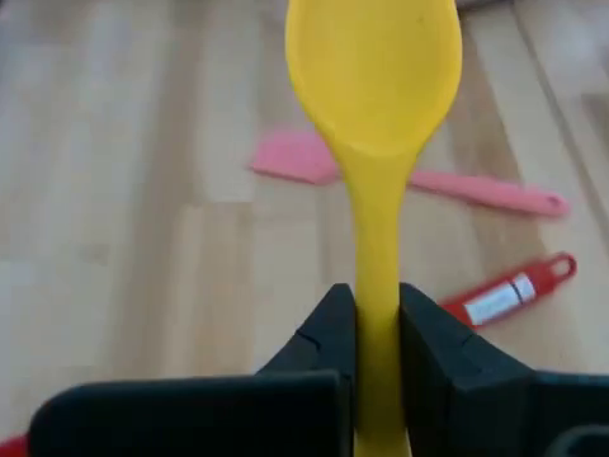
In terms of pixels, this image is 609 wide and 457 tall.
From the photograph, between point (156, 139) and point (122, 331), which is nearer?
point (122, 331)

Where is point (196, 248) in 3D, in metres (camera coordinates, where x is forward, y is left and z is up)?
(0.266, 0.068, -0.012)

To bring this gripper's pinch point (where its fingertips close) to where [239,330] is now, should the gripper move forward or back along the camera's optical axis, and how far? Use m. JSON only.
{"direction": "forward", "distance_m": 0.128}

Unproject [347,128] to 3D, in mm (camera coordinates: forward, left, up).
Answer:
(93, -10, 23)

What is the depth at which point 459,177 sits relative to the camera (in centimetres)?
26.0

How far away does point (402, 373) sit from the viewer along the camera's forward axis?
0.291ft

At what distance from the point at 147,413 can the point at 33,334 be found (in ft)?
0.869

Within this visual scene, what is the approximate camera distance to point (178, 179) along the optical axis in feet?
0.966

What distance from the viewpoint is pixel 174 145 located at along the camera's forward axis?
310mm

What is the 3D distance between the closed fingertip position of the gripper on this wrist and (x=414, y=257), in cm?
14.3

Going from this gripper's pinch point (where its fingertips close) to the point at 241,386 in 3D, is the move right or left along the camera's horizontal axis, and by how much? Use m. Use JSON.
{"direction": "left", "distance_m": 0.024}

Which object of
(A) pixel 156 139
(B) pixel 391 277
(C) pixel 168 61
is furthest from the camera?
(C) pixel 168 61

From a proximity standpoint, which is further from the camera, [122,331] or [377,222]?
[122,331]

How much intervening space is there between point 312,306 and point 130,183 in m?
0.160

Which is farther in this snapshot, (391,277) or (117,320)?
(117,320)

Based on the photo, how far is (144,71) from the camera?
1.160ft

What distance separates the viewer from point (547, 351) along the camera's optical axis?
20.7 cm

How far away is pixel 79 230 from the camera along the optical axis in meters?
0.284

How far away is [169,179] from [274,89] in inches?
4.22

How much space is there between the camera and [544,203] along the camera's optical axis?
240 millimetres

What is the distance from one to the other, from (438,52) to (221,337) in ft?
0.630

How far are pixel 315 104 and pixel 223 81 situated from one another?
26.7 centimetres

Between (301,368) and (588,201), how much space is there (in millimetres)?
259

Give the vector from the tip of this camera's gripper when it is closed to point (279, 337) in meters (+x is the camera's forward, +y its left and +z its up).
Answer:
(0.123, 0.033, -0.040)

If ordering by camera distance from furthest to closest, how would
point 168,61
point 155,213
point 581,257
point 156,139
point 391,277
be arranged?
point 168,61 > point 156,139 > point 155,213 > point 581,257 > point 391,277

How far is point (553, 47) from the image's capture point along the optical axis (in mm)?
311

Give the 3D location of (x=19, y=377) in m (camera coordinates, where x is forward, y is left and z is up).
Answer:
(0.241, 0.159, -0.084)
